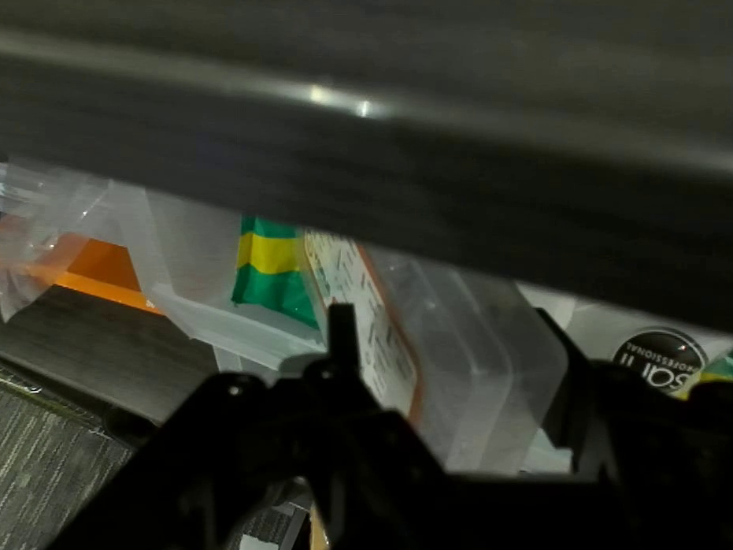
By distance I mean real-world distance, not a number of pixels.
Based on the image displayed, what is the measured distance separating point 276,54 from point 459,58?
0.063ft

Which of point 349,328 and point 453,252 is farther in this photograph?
point 349,328

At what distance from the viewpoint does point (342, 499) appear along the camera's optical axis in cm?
10.2

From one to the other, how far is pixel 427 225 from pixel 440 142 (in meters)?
0.012

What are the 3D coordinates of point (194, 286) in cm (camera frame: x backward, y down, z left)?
(-30.0, 0.6, 9.1)

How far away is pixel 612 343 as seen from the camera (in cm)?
25.2

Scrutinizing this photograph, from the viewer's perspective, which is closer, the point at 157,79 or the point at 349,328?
the point at 157,79

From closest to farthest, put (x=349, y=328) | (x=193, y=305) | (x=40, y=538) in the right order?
(x=349, y=328) < (x=193, y=305) < (x=40, y=538)

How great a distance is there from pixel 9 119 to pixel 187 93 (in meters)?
0.038

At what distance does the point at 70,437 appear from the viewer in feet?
5.784

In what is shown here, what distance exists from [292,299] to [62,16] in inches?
8.99

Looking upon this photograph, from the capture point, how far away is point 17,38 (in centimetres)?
6.9

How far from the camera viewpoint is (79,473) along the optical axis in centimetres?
170.3

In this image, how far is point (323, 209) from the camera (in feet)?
0.233

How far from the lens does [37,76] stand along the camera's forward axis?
0.071 meters

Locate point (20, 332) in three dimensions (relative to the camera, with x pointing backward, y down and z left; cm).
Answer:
(-50.5, 5.2, 31.2)

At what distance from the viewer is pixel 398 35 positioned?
0.202 feet

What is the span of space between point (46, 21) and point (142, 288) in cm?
23.9

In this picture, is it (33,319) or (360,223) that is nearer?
(360,223)

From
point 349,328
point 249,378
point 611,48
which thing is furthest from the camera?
point 349,328

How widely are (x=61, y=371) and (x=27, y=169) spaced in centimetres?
25.6

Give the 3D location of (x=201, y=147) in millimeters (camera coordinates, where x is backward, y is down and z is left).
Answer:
(-71, -16, 21)

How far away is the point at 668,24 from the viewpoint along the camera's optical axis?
58mm
